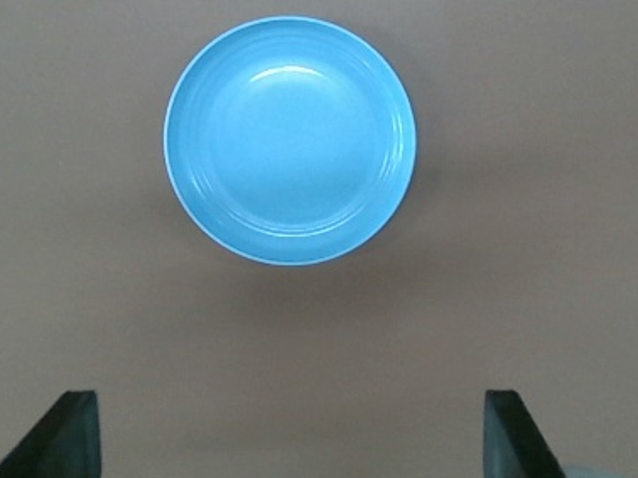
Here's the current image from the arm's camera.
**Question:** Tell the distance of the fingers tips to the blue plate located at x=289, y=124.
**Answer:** 376 mm

